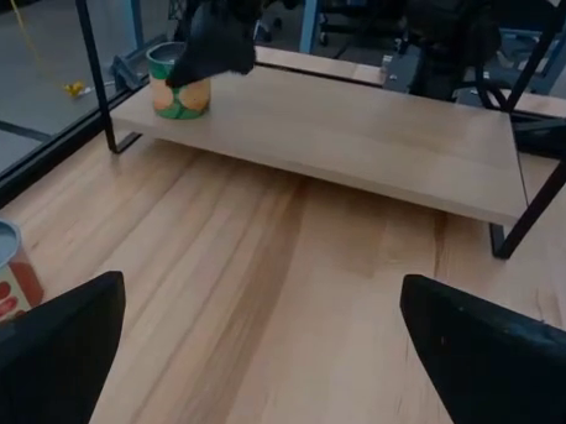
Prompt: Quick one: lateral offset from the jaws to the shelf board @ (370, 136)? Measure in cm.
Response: right by 12.4

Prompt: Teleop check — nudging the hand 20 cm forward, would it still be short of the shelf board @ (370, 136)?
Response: Yes

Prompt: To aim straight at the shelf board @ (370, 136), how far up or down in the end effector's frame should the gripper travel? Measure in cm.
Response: up by 0.4

